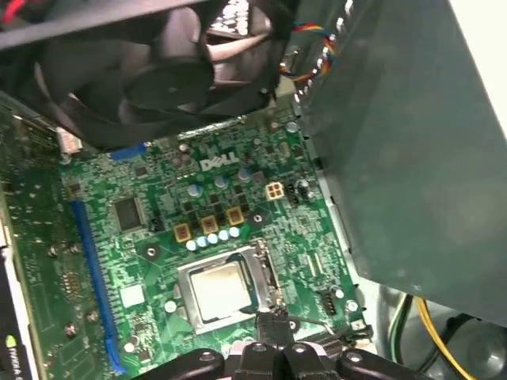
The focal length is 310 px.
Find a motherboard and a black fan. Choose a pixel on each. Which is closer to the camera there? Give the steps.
Motherboard: pixel (155, 245), depth ≈ 21.1 cm
Black fan: pixel (129, 82), depth ≈ 11.4 cm
Comparison: 11.4 < 21.1
Closer: black fan
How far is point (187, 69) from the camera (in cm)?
11.6
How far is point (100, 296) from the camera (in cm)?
19.4
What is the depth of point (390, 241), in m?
0.167
